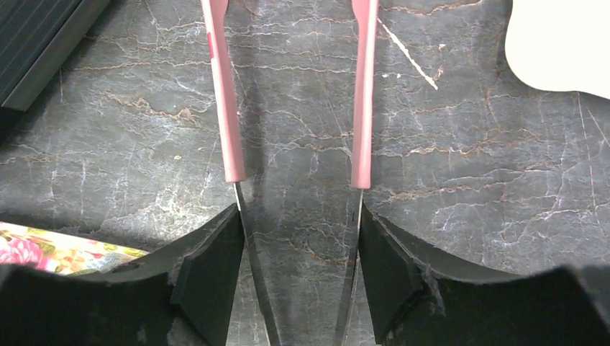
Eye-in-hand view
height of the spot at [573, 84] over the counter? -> 0.018 metres
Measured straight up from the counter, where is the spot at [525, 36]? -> 0.016 metres
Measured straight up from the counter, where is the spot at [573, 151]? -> 0.000 metres
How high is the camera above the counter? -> 0.156 metres
